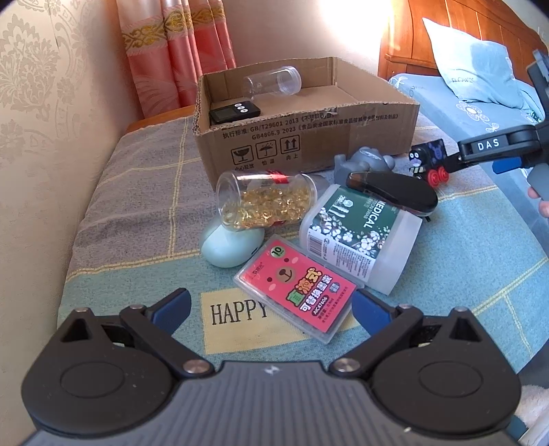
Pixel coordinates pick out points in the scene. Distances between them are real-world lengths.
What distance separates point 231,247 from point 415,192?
164 mm

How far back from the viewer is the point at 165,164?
314mm

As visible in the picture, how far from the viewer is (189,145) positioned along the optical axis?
13.40 inches

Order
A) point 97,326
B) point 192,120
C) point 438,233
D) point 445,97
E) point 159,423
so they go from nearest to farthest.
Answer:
point 159,423 < point 97,326 < point 438,233 < point 192,120 < point 445,97

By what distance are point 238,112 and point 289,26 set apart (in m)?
0.853

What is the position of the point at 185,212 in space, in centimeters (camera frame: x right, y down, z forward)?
(-8.8, -1.9, 25.1)

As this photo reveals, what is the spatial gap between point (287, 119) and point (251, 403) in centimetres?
22.4

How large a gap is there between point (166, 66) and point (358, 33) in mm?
951

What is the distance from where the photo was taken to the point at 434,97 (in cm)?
70.4

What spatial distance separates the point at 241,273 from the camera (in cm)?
19.7

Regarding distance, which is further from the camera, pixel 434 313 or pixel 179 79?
pixel 179 79

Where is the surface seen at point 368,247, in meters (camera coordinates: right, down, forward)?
(0.065, 0.011, 0.165)

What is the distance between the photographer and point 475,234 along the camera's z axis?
20.9 cm

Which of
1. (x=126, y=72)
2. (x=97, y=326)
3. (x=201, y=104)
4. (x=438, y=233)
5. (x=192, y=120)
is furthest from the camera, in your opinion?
(x=126, y=72)

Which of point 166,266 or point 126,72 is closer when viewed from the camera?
point 166,266

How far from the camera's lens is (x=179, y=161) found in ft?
1.040

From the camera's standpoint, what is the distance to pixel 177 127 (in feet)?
1.238

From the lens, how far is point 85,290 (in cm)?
20.1

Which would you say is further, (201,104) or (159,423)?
(201,104)

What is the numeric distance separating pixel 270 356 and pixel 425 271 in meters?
0.148

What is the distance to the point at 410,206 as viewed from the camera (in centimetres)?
18.9

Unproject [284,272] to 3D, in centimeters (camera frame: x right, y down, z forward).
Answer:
(0.9, 3.2, 19.4)

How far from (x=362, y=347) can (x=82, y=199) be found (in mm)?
380
